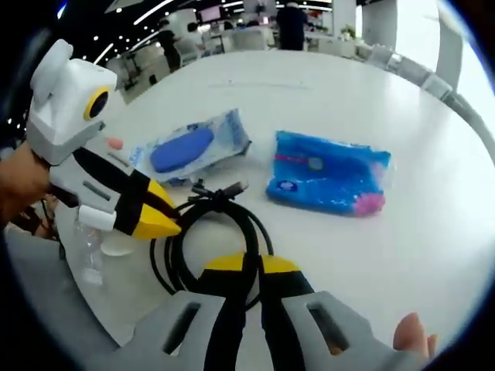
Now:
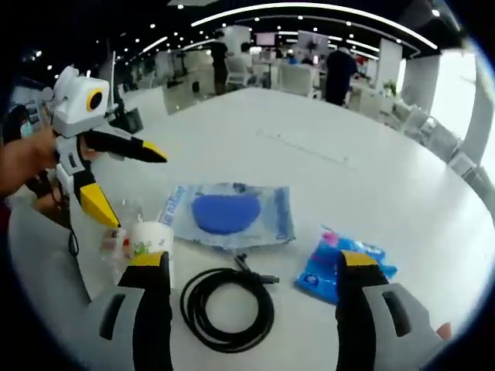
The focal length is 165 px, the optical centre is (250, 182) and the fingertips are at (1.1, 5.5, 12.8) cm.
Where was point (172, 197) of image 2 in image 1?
[132, 157]
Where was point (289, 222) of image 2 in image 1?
[242, 132]
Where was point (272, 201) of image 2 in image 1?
[225, 125]
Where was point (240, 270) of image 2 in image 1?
[199, 196]
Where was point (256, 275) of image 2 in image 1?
[218, 192]
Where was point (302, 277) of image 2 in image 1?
[273, 183]
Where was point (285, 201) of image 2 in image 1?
[235, 118]
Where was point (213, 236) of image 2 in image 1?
[170, 173]
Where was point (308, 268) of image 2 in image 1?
[277, 172]
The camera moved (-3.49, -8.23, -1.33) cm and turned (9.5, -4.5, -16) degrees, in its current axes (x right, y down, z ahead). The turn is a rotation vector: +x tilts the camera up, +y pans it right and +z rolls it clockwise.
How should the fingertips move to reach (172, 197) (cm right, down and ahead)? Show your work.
In image 1: (132, 157)
Lens distortion: too large to triangulate
Depth by eye ≈ 26.7 cm
Right of the camera ≈ -13.8 cm
Down from the camera ≈ 2.6 cm
Offset = (right, down, depth) - fingertips = (-13.8, 2.6, 26.7) - (1.1, 5.5, 12.8) = (-14.9, -2.9, 13.9) cm
Would the fingertips close on that exact spot? no
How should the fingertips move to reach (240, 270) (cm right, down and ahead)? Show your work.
In image 1: (199, 196)
Lens distortion: too large to triangulate
Depth by eye ≈ 18.8 cm
Right of the camera ≈ -1.4 cm
Down from the camera ≈ 11.3 cm
Offset = (right, down, depth) - fingertips = (-1.4, 11.3, 18.8) - (1.1, 5.5, 12.8) = (-2.5, 5.8, 6.0) cm
Would the fingertips close on that exact spot? no
